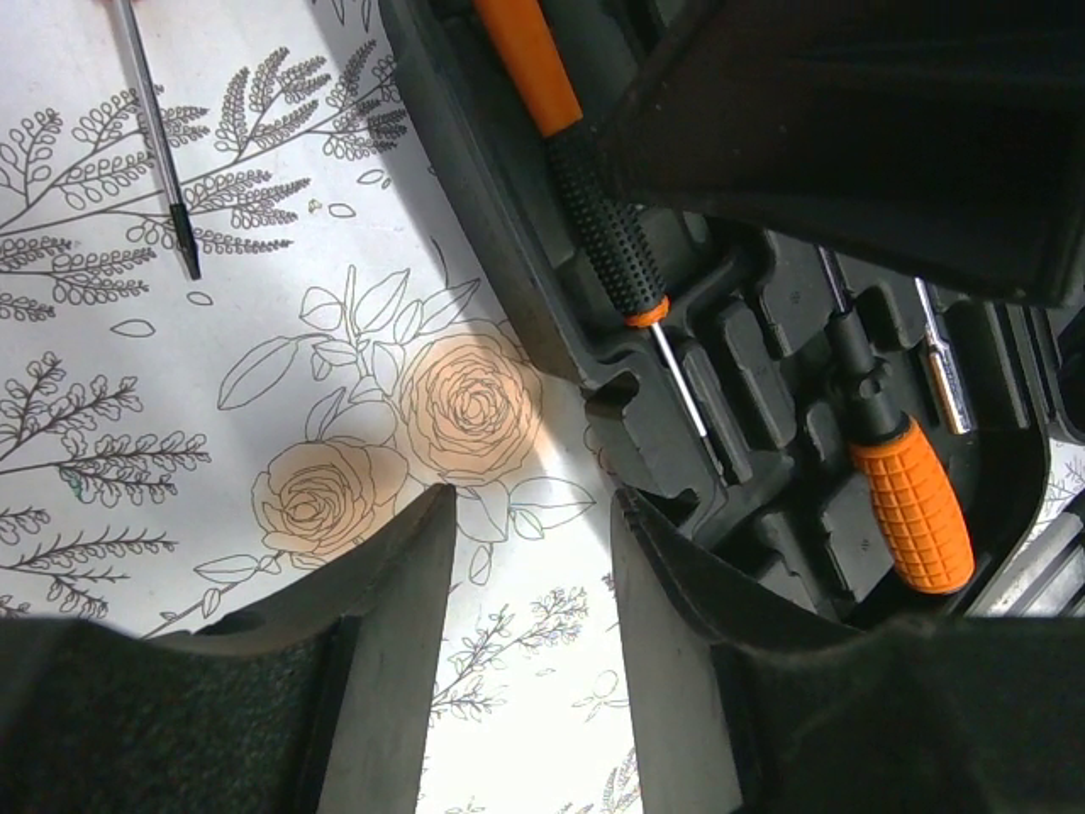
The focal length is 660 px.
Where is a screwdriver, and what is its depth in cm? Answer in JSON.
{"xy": [607, 228], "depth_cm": 14.4}
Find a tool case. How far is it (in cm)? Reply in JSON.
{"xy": [785, 516], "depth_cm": 19.6}
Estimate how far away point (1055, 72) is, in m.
0.071
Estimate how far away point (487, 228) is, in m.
0.140
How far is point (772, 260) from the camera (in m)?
0.172
